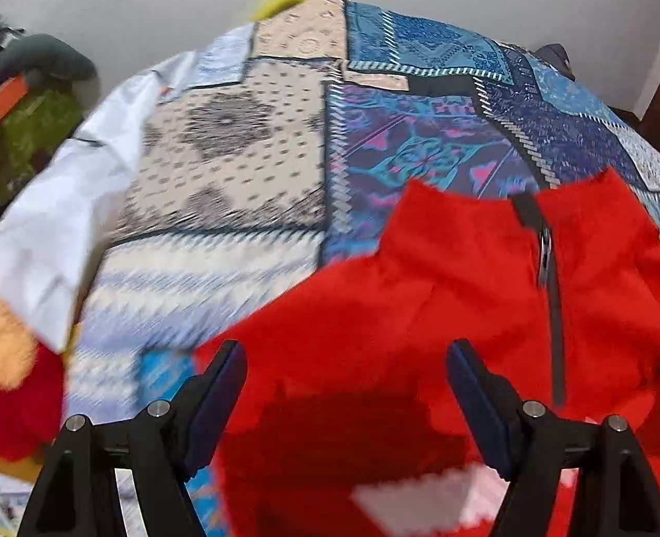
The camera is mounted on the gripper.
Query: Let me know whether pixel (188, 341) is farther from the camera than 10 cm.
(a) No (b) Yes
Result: b
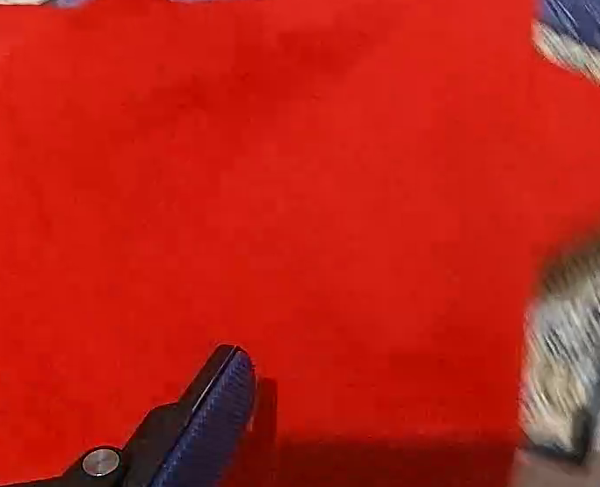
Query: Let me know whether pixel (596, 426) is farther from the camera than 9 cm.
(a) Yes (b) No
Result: a
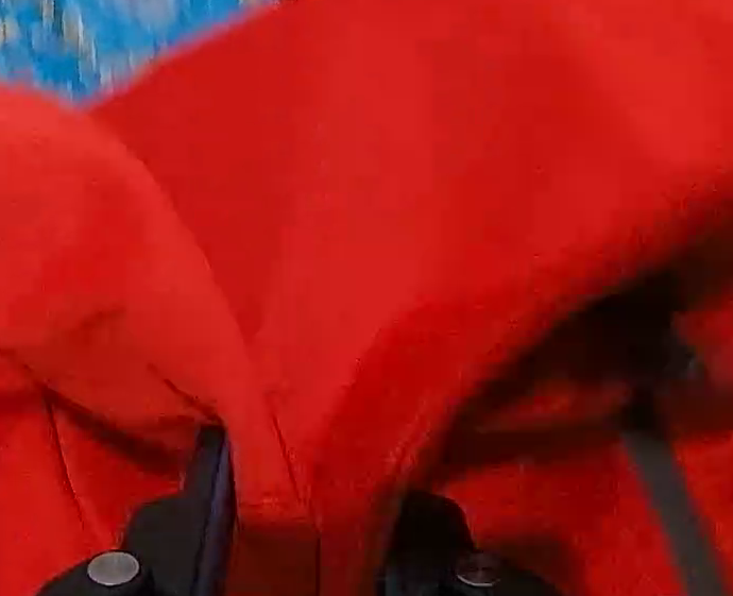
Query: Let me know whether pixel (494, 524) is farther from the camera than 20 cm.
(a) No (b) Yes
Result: a
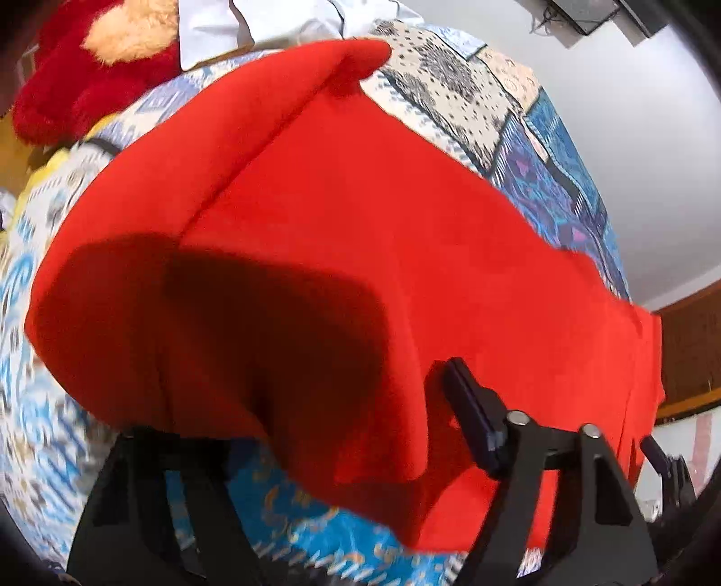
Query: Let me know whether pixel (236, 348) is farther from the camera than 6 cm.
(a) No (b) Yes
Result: b
